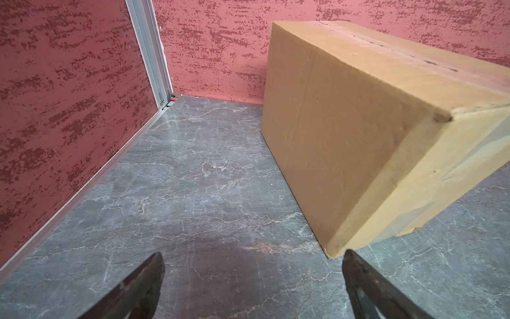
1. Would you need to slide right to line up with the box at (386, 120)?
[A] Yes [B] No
A
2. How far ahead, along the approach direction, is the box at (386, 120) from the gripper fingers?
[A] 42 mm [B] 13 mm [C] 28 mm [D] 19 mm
A
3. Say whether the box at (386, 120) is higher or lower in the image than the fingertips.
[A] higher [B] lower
A
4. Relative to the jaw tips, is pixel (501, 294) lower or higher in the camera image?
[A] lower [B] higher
A
